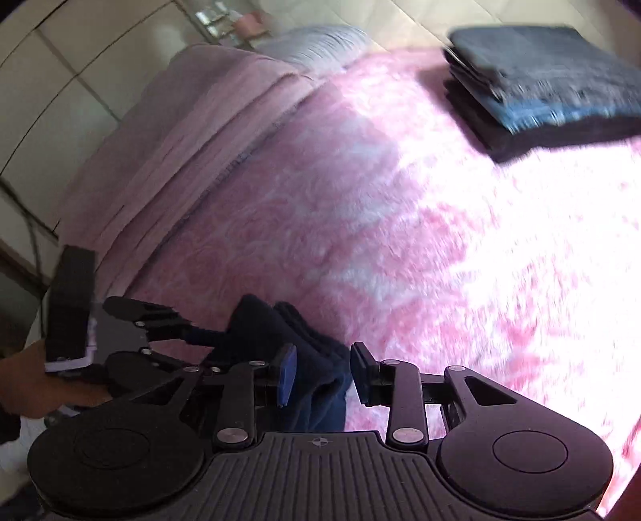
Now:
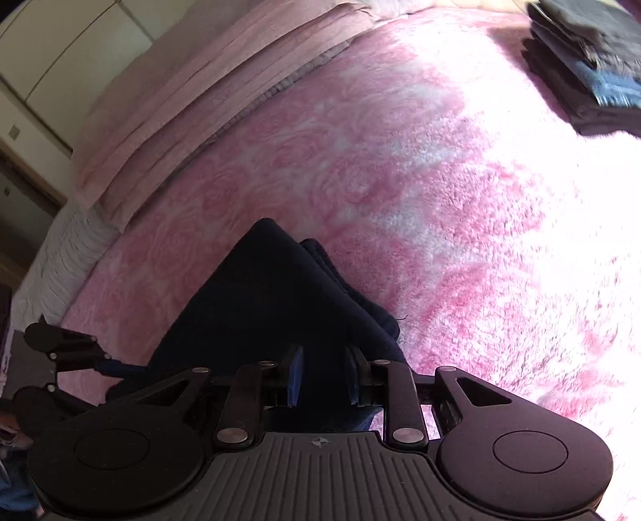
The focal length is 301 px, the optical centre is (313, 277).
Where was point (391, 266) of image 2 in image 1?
[351, 311]
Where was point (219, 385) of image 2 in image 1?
on the gripper
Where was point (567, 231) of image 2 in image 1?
[487, 254]
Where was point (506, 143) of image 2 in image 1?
[433, 189]
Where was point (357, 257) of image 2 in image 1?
[324, 308]
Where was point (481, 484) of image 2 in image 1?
on the gripper
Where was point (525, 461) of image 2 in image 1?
on the gripper
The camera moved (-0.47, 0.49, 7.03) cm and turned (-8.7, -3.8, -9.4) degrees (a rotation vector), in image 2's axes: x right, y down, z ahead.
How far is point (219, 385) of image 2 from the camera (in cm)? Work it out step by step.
Same point in image 1: it moves with the camera, so can't triangulate
Depth ~ 8.6 cm
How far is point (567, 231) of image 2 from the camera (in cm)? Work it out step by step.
Same point in image 1: (487, 254)
Lens distortion: too large to triangulate
Depth ~ 15.8 cm
